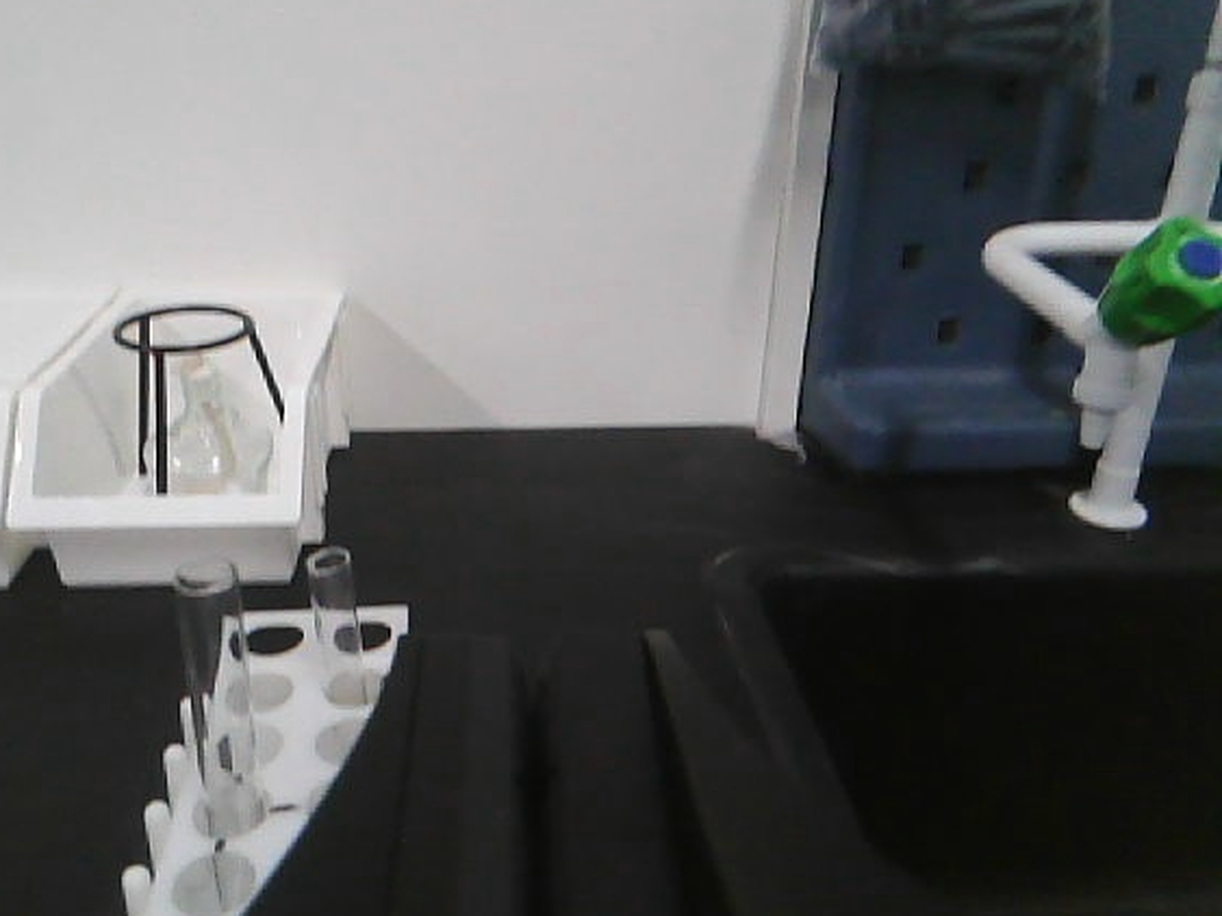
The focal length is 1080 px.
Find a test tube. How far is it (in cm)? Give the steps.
Location: (207, 584)
Endpoints: (189, 701), (247, 694)
Apparent span = √((247 - 189)² + (701 - 694)²) = 58 px
Physical span ≈ 1.7 cm
Depth = focal length × physical span / apparent span = 1080 × 1.7 / 58 = 31.7 cm
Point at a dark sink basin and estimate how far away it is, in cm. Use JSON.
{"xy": [973, 752], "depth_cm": 69.2}
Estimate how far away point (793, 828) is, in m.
0.08
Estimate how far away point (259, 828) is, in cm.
33.0
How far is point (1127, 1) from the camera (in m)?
0.69
